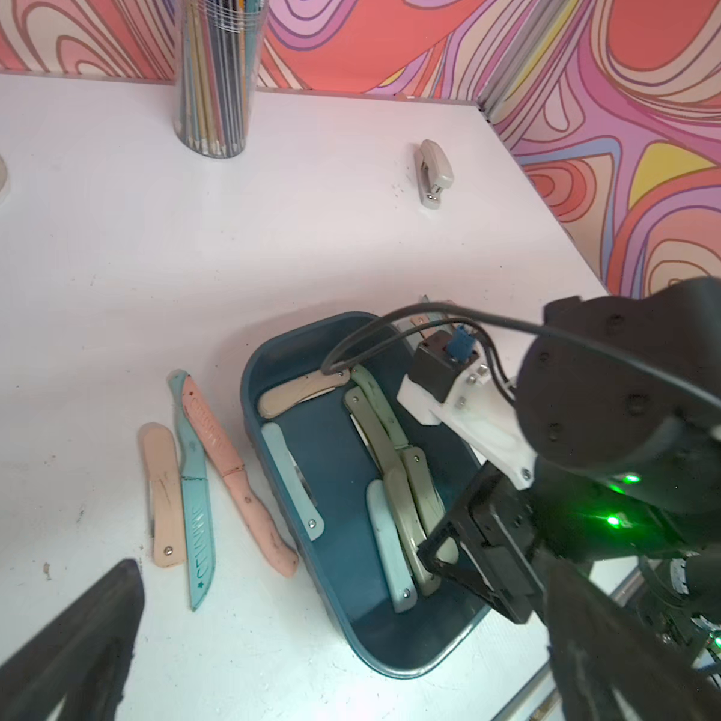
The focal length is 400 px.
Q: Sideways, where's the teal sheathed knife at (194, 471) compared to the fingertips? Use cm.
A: 10.9 left
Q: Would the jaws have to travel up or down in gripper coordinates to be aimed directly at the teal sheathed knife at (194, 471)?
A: down
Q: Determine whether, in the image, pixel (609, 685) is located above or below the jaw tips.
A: below
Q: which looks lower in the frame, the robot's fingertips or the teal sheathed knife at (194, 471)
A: the robot's fingertips
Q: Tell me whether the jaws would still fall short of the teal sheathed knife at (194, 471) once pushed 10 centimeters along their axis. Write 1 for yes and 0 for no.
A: 1
